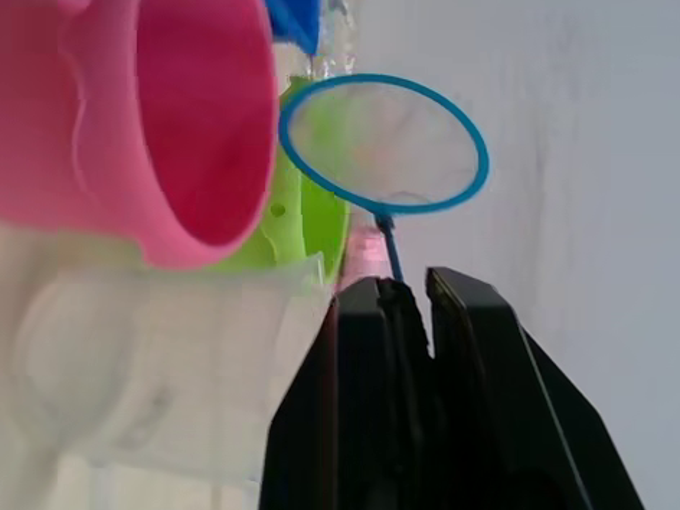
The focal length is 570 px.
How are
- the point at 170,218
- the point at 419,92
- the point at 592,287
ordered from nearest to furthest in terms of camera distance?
the point at 170,218 < the point at 419,92 < the point at 592,287

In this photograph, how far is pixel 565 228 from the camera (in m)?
0.70

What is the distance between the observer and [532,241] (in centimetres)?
70.8

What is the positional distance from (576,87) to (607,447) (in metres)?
0.71

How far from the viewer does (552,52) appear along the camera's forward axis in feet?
2.26

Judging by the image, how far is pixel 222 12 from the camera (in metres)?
0.20

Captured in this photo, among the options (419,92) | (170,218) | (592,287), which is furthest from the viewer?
(592,287)

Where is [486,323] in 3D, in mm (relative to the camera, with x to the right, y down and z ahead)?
(18, 8, 70)

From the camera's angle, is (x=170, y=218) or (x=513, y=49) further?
(x=513, y=49)

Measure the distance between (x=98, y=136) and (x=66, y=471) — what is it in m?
0.17

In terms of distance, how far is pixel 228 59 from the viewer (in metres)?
0.21

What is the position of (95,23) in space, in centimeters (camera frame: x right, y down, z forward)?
(-5.7, -5.4, 13.0)

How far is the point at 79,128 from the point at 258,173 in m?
0.08

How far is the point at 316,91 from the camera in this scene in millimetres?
209

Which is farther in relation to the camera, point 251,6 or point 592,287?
point 592,287

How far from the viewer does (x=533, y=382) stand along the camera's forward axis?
0.210ft

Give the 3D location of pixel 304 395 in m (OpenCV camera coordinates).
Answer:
(-0.004, 0.017, 0.067)

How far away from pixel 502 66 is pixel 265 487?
0.73 metres

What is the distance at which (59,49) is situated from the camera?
0.14 meters

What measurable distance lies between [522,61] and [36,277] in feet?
2.12

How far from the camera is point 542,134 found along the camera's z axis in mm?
698

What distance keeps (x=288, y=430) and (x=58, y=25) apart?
0.393 ft

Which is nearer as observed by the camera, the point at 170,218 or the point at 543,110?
the point at 170,218
